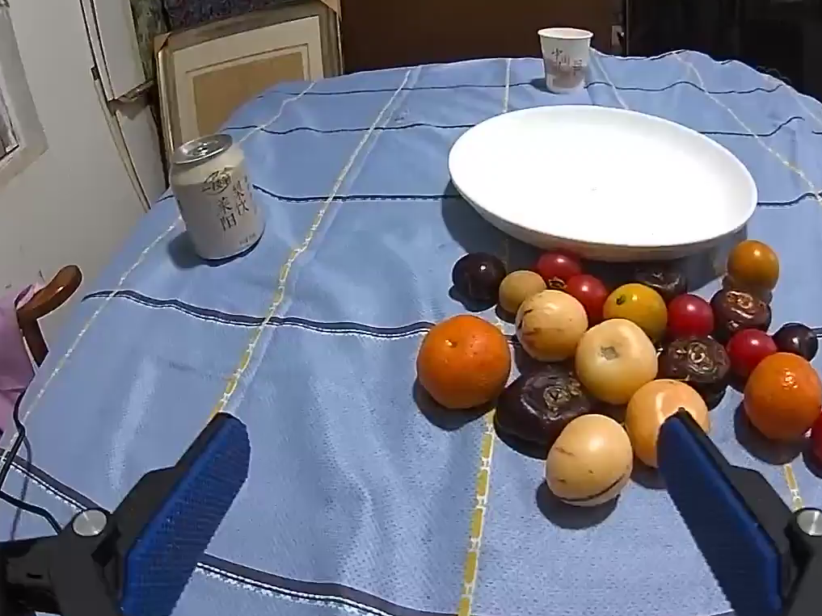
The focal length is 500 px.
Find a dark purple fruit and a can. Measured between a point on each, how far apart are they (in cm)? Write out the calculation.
Dark purple fruit: at (479, 274), depth ≈ 30.6 cm
Can: at (209, 176), depth ≈ 33.5 cm
Gap in the image plane ≈ 21.1 cm
Depth gap = 33.5 - 30.6 = 2.9 cm
Total distance = √(gap in the image plane² + depth gap²) = √(21.1² + 2.9²) = 21.3 cm
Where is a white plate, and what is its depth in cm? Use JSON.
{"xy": [582, 179], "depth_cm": 41.9}
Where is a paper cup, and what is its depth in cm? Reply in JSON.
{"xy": [564, 48], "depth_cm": 59.0}
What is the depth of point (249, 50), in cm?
133.3
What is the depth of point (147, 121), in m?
1.415
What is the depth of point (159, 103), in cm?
145.8
